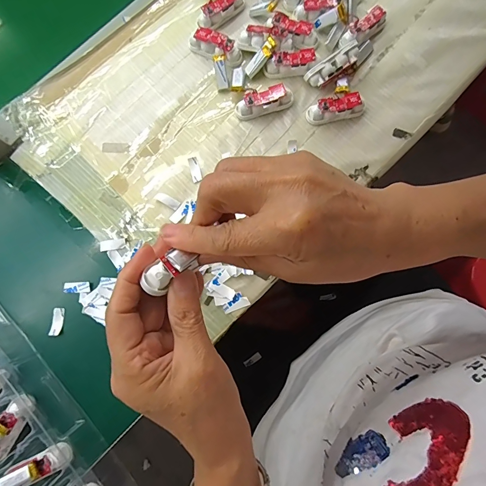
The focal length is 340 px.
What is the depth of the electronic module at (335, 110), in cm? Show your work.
Endpoints: (305, 115), (364, 102)
Actual span ≈ 6.4 cm
Apparent span = √((364 - 305)² + (115 - 102)²) = 60 px
Distance = focal length · actual span / apparent span = 340 · 6.4 / 60 = 36.3 cm
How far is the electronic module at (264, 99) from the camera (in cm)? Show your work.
Endpoints: (235, 110), (292, 93)
Actual span ≈ 6.3 cm
Apparent span = √((292 - 235)² + (110 - 93)²) = 59 px
Distance = focal length · actual span / apparent span = 340 · 6.3 / 59 = 36.3 cm
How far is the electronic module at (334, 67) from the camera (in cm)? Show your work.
Endpoints: (306, 82), (359, 47)
Actual span ≈ 6.8 cm
Apparent span = √((359 - 306)² + (82 - 47)²) = 64 px
Distance = focal length · actual span / apparent span = 340 · 6.8 / 64 = 36.1 cm
